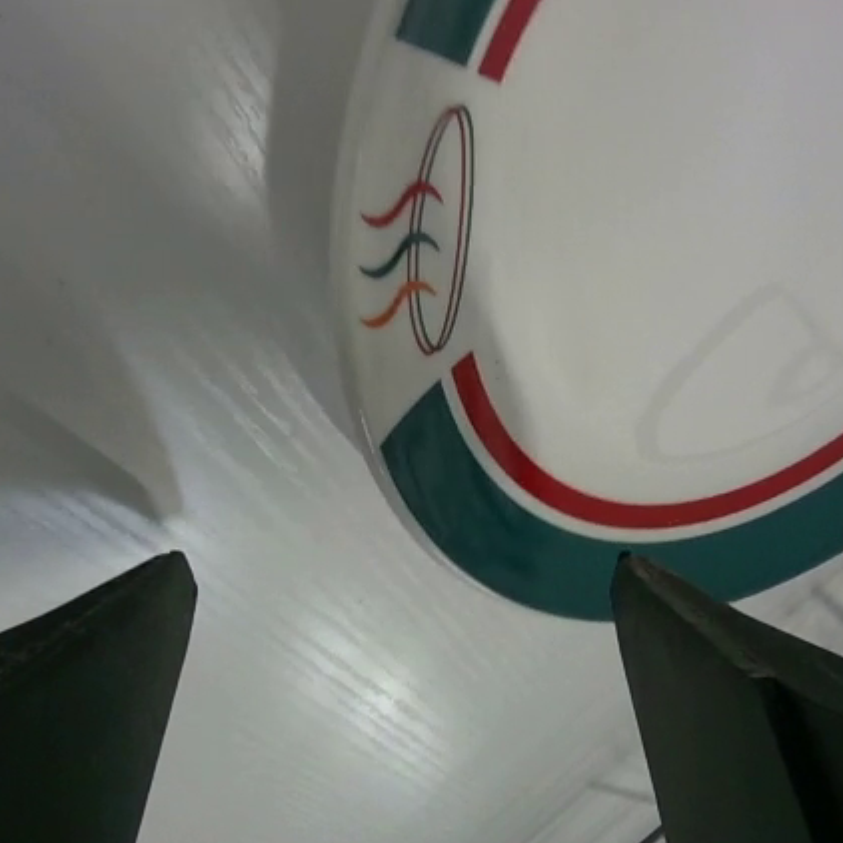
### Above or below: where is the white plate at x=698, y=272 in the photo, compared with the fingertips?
above

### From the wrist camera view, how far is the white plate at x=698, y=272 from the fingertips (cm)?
8.7 cm

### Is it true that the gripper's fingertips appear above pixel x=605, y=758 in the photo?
yes

